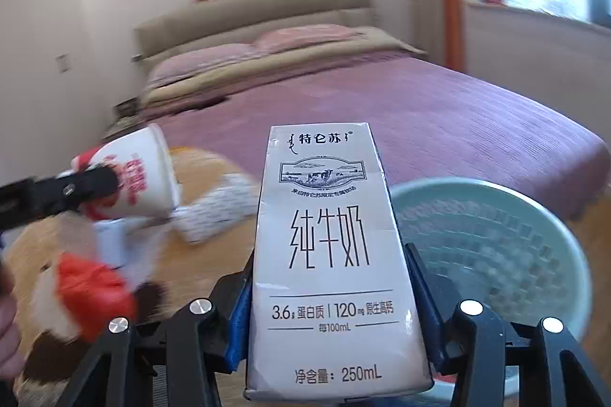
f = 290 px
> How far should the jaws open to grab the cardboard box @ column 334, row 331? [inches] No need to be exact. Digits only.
2
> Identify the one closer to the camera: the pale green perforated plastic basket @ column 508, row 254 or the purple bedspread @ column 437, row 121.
pale green perforated plastic basket
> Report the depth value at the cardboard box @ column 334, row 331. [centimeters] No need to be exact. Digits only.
8
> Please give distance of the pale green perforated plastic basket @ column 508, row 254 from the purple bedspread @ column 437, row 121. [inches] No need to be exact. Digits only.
25
